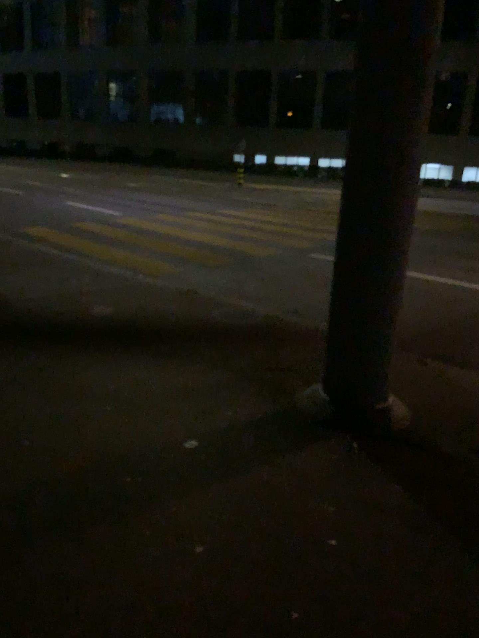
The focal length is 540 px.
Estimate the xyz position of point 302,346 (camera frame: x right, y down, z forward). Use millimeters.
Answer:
(515, 280, 4363)

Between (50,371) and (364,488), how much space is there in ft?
7.46

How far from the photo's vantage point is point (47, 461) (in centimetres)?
260

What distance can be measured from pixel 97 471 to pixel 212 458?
1.82 feet

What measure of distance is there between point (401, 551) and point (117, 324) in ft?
10.7

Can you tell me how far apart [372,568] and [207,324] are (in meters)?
3.05

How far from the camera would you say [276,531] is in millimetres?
2176

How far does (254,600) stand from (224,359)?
90.5 inches

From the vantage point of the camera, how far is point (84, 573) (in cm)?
191

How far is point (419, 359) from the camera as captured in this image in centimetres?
432

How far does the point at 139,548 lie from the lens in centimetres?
205

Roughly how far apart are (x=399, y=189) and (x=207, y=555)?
1.93 m

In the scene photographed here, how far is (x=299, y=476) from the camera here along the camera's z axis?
8.40 ft

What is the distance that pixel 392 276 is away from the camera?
2.87 meters

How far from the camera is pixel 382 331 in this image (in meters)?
2.97

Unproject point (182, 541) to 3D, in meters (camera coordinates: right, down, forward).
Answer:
(-0.22, 0.89, 2.10)

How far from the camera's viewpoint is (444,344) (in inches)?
189

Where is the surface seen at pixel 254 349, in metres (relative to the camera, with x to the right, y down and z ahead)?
(0.13, 0.29, 4.25)

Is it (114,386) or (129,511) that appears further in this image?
(114,386)
